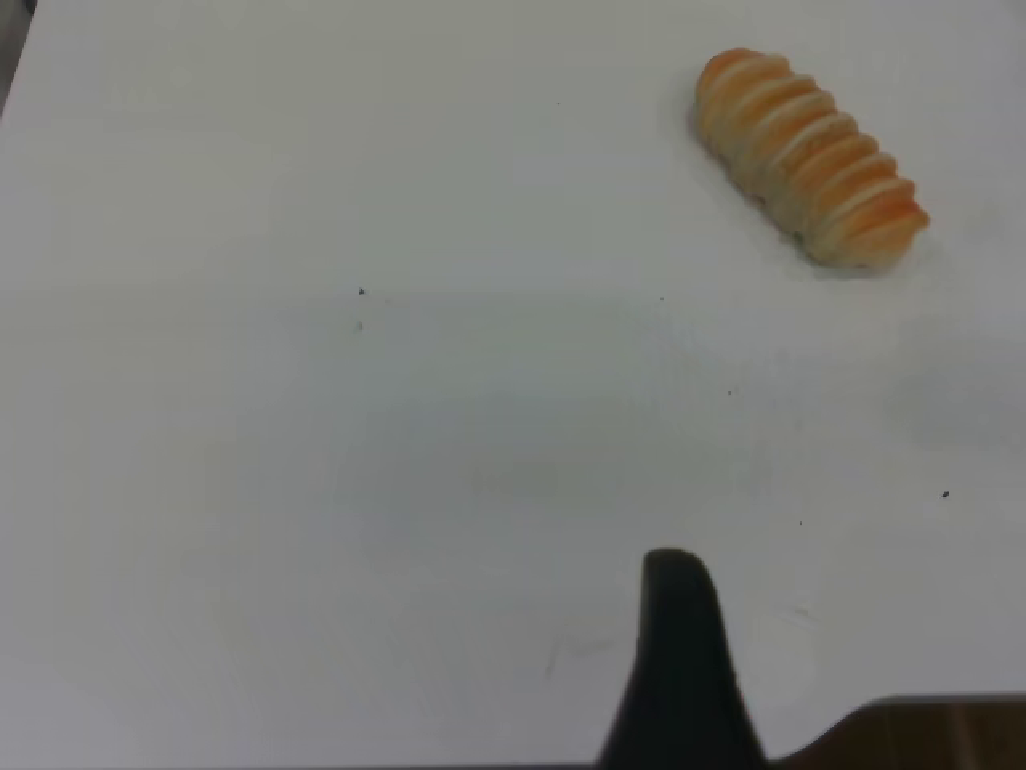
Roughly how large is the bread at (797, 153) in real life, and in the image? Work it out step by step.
Actual size: about 14.7 cm
Edge pixels: (707, 63), (900, 256)
Size in the image = sqrt((900 - 707)^2 + (256 - 63)^2) = 273 px
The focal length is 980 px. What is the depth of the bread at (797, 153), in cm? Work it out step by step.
Distance = focal length * actual size / size in the image = 980 * 14.7 / 273 = 52.8 cm
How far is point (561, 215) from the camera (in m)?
0.524
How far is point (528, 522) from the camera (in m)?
0.442
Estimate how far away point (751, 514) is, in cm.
44.6
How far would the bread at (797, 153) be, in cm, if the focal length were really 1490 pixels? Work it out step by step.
Distance = focal length * actual size / size in the image = 1490 * 14.7 / 273 = 80.2 cm
